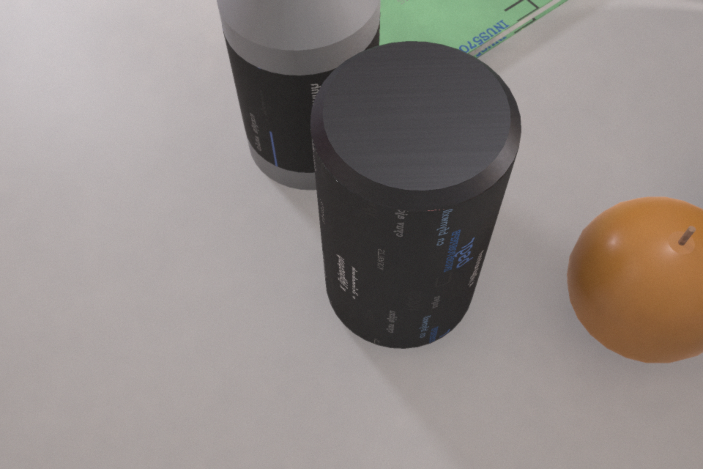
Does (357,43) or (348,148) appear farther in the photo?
(357,43)

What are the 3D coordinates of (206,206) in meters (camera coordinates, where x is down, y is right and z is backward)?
(-0.013, -0.070, -0.360)

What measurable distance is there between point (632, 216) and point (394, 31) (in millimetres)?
173

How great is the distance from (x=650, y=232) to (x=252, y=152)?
0.18 m

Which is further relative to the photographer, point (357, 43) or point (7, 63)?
point (7, 63)

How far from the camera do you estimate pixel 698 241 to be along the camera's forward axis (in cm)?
27.8

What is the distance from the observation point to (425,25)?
402mm

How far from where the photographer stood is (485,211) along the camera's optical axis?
9.30 inches

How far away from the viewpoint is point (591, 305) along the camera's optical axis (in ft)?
0.95

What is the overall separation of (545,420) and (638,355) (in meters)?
0.05

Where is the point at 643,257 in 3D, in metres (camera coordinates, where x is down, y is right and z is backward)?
(0.008, 0.107, -0.277)

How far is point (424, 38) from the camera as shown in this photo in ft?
1.30

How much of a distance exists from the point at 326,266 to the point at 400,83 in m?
0.09

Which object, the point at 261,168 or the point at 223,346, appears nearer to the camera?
the point at 223,346

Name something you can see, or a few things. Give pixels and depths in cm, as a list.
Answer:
- can [409,185]: 21.9 cm

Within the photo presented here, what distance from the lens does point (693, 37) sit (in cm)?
40.9

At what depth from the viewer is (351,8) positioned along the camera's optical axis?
0.28 meters

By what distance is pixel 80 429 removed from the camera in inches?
12.12
